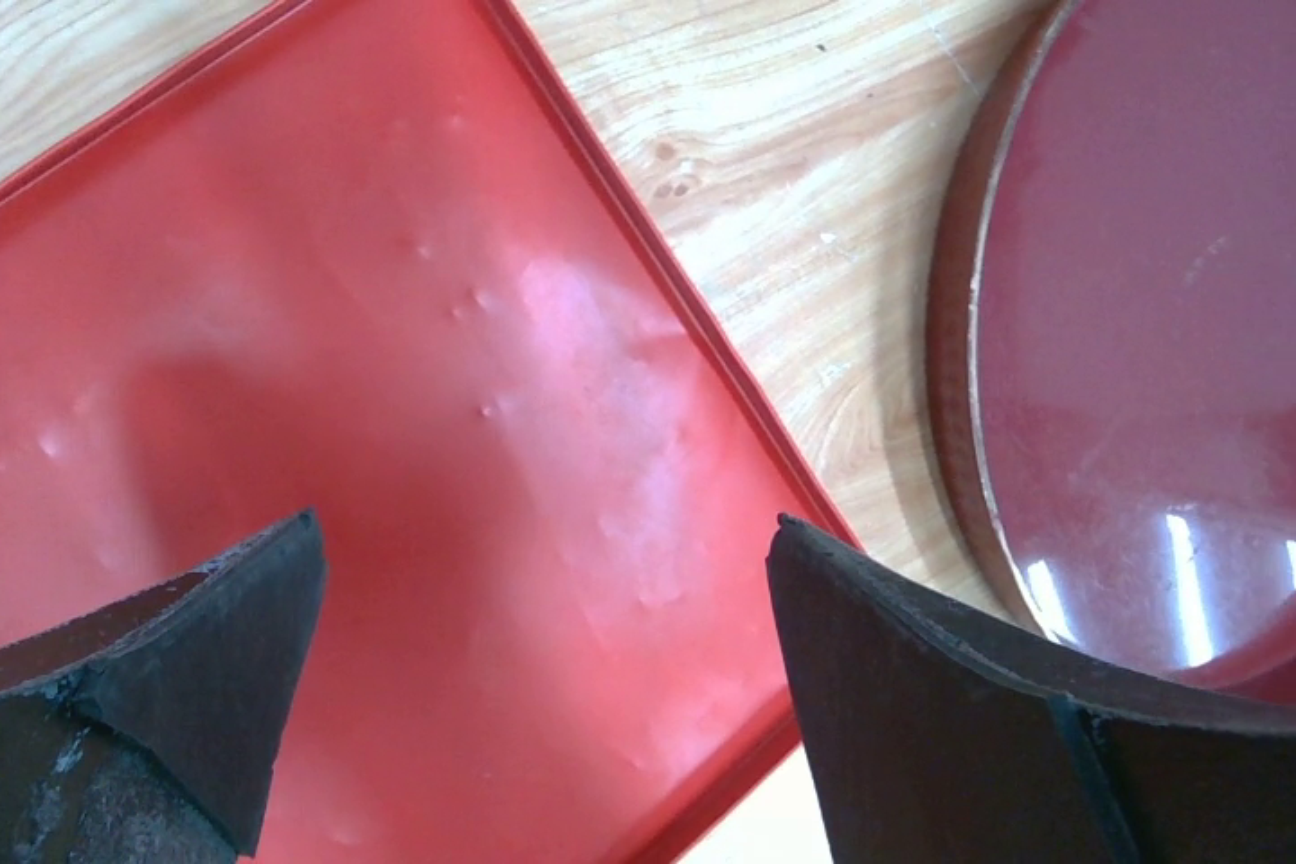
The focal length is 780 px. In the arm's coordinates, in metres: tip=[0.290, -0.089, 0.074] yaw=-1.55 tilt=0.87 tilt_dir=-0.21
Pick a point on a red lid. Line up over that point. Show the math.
Red lid: at (1129, 427)
Where the gripper would land: (482, 490)
Error right in the picture ≈ 0.238 m
Error up in the picture ≈ 0.017 m
Picture right, in the arm's axes = (cos(yaw), sin(yaw)) = (cos(-1.55), sin(-1.55)) = (0.021, -1.000)
Picture up, in the arm's axes = (-sin(yaw), cos(yaw)) = (1.000, 0.021)
Move = error right × picture right + error up × picture up = 0.238 × (0.021, -1.000) + 0.017 × (1.000, 0.021) = (0.022, -0.238) m
New position = tip + move = (0.290, -0.089) + (0.022, -0.238) = (0.312, -0.327) m
Length of the move = √(0.022² + (-0.238)²) = 0.239 m
Lined up before the move (within 0.02 m)? 0.239 ≥ 0.02, so no
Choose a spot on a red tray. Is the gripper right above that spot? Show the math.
Red tray: at (317, 296)
Where the gripper would land: (482, 490)
Error right in the picture ≈ -0.043 m
Error up in the picture ≈ 0.050 m
Picture right, in the arm's axes = (cos(yaw), sin(yaw)) = (cos(-1.55), sin(-1.55)) = (0.021, -1.000)
Picture up, in the arm's axes = (-sin(yaw), cos(yaw)) = (1.000, 0.021)
Move = error right × picture right + error up × picture up = -0.043 × (0.021, -1.000) + 0.050 × (1.000, 0.021) = (0.049, 0.044) m
New position = tip + move = (0.290, -0.089) + (0.049, 0.044) = (0.339, -0.045) m
Length of the move = √(0.049² + 0.044²) = 0.066 m
Lined up (within 0.02 m)? 0.066 ≥ 0.02, so no
